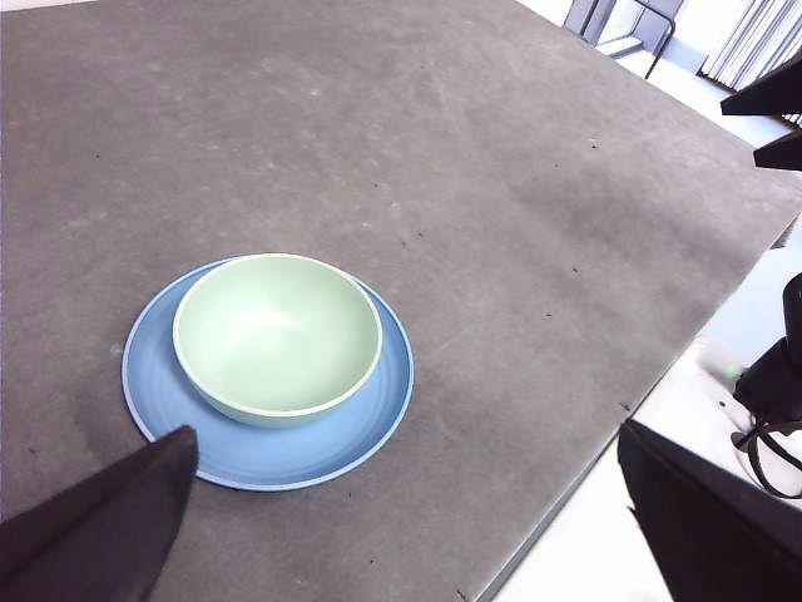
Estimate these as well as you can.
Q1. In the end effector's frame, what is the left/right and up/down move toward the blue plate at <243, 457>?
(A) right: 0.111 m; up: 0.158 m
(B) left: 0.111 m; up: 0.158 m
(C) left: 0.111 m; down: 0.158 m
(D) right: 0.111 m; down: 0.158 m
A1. C

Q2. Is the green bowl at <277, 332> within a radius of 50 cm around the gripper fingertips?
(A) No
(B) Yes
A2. B

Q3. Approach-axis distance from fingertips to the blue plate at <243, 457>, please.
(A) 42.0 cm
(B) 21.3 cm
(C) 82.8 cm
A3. B

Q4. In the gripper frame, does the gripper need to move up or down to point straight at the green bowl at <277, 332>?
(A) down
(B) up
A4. A

